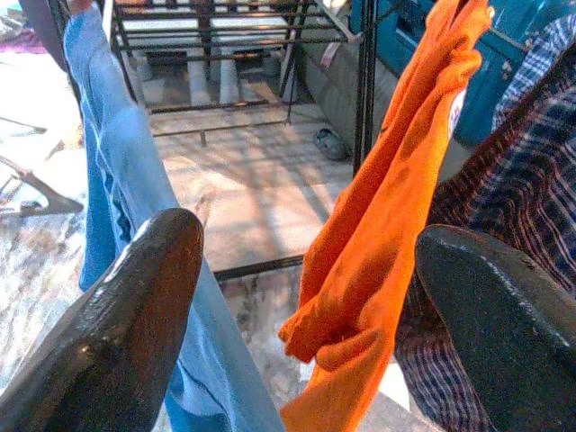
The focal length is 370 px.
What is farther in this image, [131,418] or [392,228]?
[392,228]

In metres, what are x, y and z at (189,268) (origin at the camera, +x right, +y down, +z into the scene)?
(-0.025, 0.013, 0.089)

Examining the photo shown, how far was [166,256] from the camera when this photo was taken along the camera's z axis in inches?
2.95

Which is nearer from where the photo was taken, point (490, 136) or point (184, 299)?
point (184, 299)

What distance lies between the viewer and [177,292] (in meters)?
0.081

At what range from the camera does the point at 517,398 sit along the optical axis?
66mm

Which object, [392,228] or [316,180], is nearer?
[392,228]

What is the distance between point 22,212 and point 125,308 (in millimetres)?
1202

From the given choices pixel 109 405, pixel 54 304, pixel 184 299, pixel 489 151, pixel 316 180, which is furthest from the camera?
pixel 316 180

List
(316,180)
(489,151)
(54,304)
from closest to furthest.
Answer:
(489,151) → (54,304) → (316,180)

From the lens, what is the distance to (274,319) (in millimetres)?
912

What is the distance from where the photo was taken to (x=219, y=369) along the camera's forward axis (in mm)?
137

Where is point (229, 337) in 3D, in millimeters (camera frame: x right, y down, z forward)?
(-24, 46, 138)

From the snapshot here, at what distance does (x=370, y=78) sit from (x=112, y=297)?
906 mm

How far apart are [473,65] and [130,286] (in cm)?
24.7

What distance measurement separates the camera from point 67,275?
91.7 cm

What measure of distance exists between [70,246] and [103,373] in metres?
1.077

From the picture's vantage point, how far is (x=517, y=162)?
0.325m

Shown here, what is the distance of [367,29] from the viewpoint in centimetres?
78.9

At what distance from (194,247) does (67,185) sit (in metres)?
1.146

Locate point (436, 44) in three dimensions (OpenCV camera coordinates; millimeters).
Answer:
(99, -119, 253)

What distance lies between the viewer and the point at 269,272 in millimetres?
996
